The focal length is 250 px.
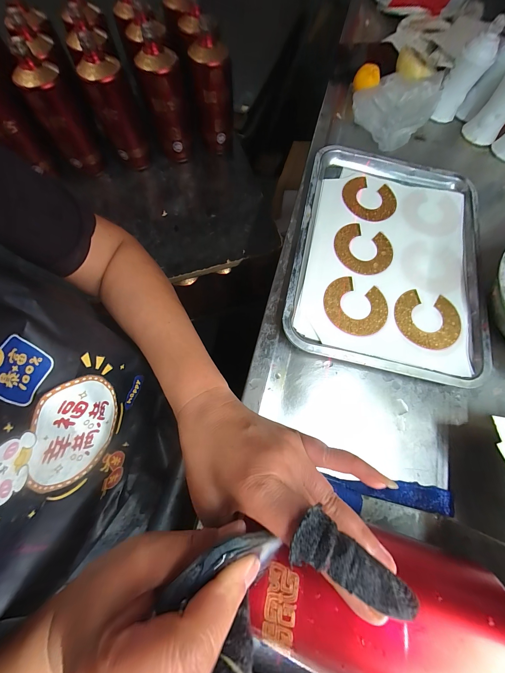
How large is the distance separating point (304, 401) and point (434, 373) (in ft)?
0.512

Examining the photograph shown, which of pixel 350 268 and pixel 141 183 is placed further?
pixel 141 183

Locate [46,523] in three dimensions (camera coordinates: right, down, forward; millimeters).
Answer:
(-150, 136, 183)

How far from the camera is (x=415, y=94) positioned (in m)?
0.457

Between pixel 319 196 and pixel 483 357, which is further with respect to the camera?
pixel 319 196

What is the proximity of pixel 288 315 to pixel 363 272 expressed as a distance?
136 millimetres

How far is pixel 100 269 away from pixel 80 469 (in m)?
0.184

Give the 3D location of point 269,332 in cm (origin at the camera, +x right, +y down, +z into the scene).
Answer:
(2.2, -0.4, 31.0)

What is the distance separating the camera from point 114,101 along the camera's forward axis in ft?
1.505

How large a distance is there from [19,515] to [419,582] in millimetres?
264

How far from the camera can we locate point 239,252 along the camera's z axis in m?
0.517

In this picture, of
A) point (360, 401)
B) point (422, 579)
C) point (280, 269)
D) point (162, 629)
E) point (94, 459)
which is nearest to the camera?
point (162, 629)

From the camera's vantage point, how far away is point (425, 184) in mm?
407

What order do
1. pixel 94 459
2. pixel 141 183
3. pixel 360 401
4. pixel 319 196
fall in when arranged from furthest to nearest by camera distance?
pixel 141 183 → pixel 319 196 → pixel 360 401 → pixel 94 459

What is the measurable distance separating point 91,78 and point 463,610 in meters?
0.818

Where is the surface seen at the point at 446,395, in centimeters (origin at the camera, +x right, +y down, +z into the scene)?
(23.9, 7.2, 30.8)

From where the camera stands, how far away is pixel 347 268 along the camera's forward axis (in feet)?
1.146

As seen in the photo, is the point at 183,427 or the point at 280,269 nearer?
the point at 183,427

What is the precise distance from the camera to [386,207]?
1.276 feet

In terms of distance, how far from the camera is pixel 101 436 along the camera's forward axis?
0.225 metres

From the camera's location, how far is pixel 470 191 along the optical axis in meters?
0.395

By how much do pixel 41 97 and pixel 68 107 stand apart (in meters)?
0.053

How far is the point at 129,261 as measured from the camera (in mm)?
263
